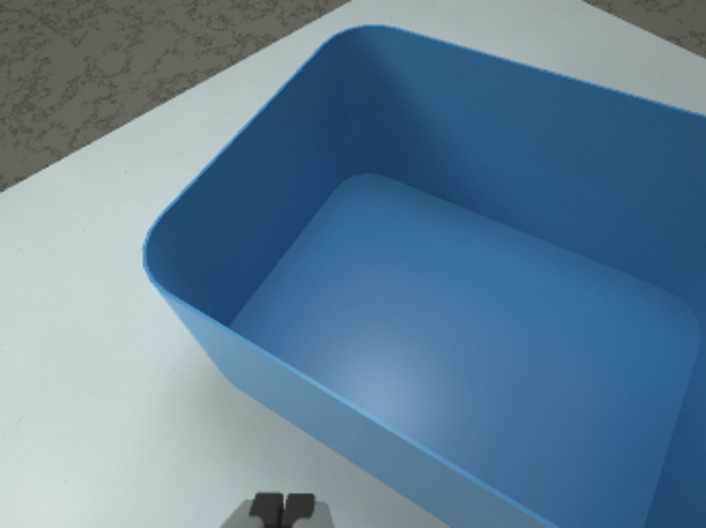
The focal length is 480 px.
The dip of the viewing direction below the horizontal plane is 58 deg.
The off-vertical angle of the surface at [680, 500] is 0 deg.
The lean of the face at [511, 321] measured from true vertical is 90 deg.
